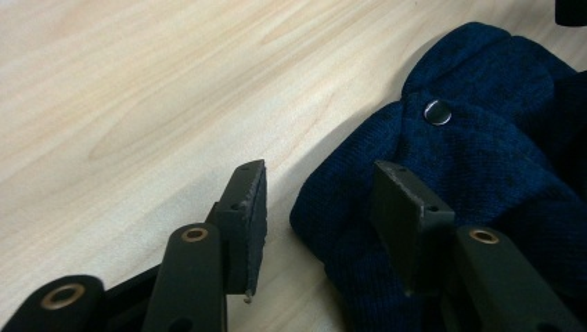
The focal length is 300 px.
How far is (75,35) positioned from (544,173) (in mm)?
213

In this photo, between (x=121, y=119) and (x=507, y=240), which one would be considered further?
(x=121, y=119)

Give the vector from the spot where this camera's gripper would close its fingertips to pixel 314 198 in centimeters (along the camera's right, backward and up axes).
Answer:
(-0.2, 1.1, -0.3)

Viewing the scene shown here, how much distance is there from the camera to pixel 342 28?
0.18m

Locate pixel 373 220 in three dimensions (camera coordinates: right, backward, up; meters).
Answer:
(0.026, -0.097, -0.018)

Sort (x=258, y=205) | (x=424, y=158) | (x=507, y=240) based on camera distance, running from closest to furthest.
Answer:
(x=507, y=240)
(x=258, y=205)
(x=424, y=158)

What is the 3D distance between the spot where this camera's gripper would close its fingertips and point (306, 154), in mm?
34

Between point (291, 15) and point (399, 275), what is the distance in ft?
0.50

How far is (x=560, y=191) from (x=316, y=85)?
0.11 metres

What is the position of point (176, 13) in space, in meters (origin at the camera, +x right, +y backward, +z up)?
(-0.065, -0.165, 0.085)

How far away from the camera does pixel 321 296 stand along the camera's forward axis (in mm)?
123

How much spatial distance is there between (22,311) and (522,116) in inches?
7.21

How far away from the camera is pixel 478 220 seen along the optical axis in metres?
0.10

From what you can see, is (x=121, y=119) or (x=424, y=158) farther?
(x=121, y=119)

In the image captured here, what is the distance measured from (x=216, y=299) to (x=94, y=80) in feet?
0.46

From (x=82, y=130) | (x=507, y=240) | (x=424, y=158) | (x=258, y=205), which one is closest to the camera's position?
(x=507, y=240)

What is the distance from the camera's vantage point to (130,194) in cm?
12.8

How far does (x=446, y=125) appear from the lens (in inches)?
4.80

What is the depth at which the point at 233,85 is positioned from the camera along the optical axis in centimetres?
15.3

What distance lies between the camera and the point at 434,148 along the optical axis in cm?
11.7

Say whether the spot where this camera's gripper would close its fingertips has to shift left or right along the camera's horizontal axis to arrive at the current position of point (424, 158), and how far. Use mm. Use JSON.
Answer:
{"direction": "right", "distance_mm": 40}

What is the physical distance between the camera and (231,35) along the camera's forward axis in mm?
164

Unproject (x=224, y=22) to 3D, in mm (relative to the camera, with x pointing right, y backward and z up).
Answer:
(-38, -167, 80)

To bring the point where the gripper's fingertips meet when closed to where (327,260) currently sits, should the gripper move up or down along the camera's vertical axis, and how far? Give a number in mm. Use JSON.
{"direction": "down", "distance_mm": 26}

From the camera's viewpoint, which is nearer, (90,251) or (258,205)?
(258,205)

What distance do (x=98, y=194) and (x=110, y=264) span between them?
0.098 ft

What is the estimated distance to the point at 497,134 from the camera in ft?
0.37
